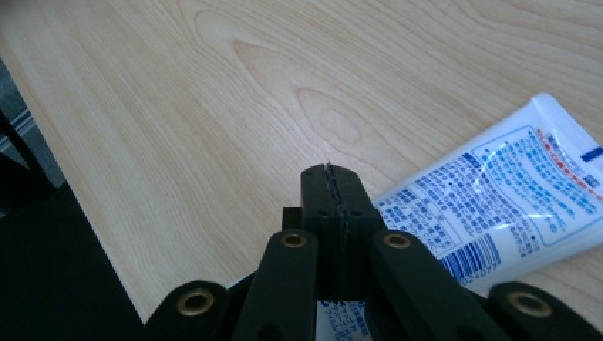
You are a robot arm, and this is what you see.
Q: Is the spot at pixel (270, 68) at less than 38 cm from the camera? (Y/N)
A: Y
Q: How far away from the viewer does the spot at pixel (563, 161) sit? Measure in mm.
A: 120
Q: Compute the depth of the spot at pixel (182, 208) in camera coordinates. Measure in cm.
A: 15.7
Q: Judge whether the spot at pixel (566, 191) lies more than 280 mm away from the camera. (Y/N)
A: N
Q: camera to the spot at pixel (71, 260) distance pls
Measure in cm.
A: 18.6
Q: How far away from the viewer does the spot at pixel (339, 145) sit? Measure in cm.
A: 15.1
